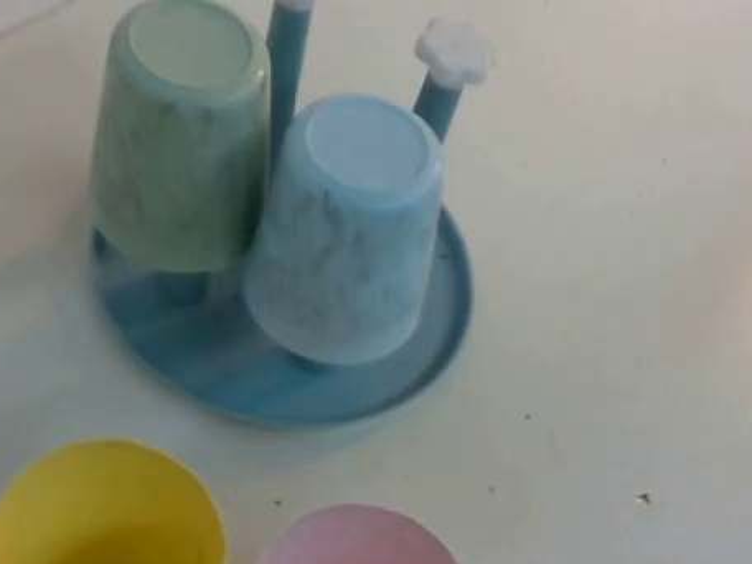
How wide is the light blue cup at column 337, row 272, for grasping purposes? -> Measured across, the light blue cup at column 337, row 272 comes to 7 centimeters.
How far does the light blue cup at column 337, row 272 extend at its longest? -> Tip to tip, the light blue cup at column 337, row 272 measures about 11 centimeters.
Straight-line distance, the light blue cup at column 337, row 272 to the cup stand at column 190, row 329? -> The distance of the light blue cup at column 337, row 272 from the cup stand at column 190, row 329 is about 12 centimeters.
